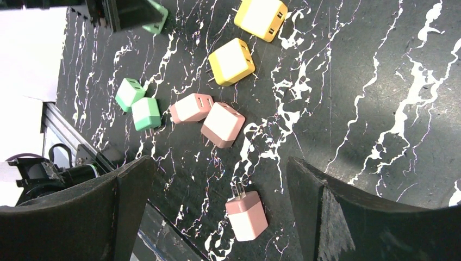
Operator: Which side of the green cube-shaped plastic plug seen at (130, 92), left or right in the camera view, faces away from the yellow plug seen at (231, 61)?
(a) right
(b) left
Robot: b
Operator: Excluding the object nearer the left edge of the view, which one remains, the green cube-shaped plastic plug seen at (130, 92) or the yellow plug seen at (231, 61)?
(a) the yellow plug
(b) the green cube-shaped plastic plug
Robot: a
